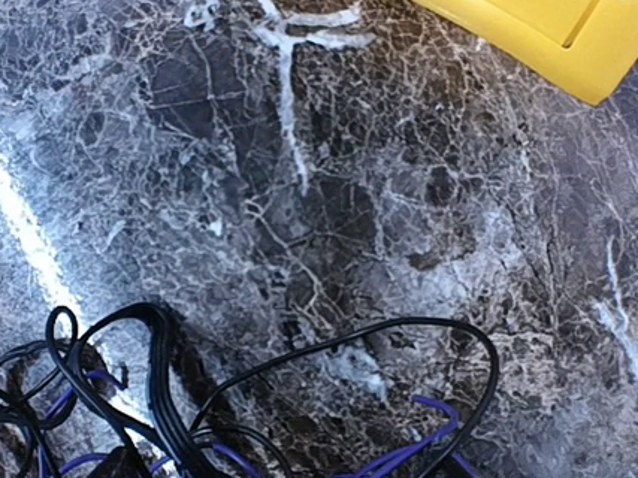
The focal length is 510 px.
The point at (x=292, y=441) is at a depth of 13.4cm.
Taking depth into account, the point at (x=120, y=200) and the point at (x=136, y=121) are 2.4cm apart.
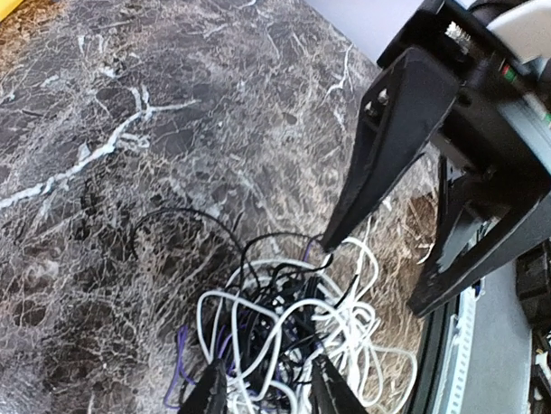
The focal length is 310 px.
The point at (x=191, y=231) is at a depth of 19.3cm.
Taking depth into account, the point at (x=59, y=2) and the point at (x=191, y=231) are 24.8cm apart.
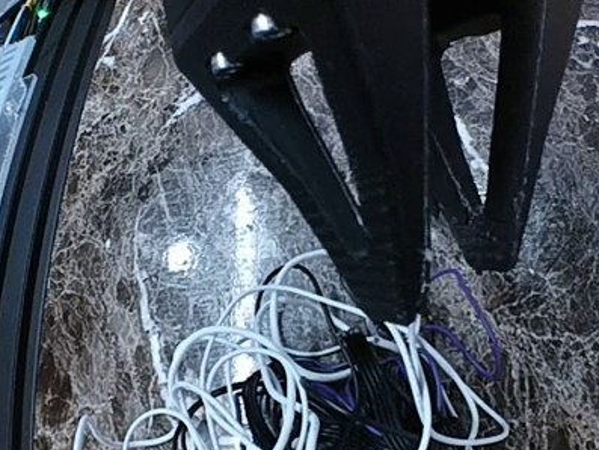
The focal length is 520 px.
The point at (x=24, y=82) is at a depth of 35.4cm.
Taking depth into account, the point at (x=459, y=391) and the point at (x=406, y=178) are 13.0cm apart.
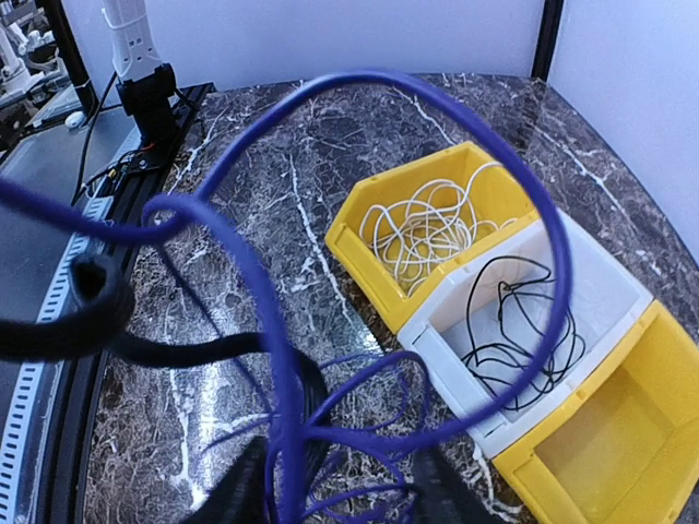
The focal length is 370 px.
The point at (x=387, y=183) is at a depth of 33.3cm.
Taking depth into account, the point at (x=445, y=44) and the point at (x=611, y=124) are 36.1cm apart.
